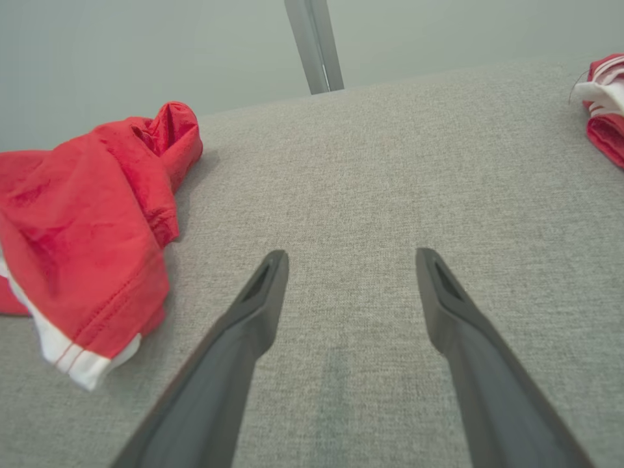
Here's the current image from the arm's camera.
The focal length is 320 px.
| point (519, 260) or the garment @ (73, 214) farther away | the garment @ (73, 214) |
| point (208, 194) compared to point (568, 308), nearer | point (568, 308) |
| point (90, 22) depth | 605 millimeters |
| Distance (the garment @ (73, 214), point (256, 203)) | 100 millimeters |
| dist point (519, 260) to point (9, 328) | 285 millimeters |
